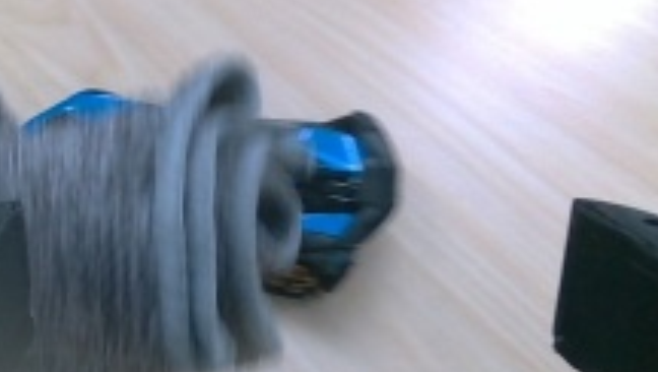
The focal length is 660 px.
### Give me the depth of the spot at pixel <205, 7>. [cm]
36 centimeters

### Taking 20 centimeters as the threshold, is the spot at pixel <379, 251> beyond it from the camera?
Yes

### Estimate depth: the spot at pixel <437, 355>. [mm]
228 millimeters

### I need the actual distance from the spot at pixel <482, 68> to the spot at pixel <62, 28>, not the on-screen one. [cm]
22 centimeters

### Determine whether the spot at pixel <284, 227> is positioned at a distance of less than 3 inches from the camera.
No

